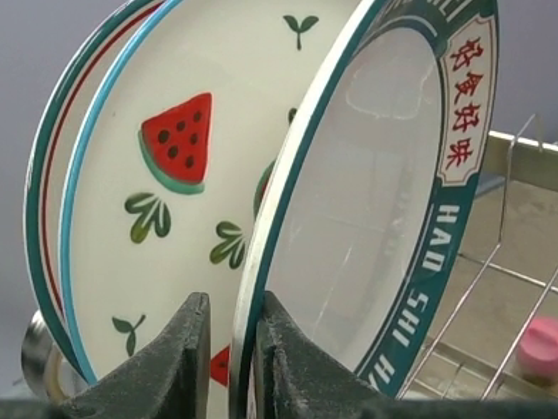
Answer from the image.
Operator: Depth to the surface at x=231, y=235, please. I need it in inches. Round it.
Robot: 9
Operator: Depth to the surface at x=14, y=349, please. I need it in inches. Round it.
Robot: 26
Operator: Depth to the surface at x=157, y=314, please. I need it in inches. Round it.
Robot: 8
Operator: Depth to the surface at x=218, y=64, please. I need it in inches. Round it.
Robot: 8
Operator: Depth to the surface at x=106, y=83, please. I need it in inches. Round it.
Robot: 6
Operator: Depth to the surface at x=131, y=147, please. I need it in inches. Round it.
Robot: 7
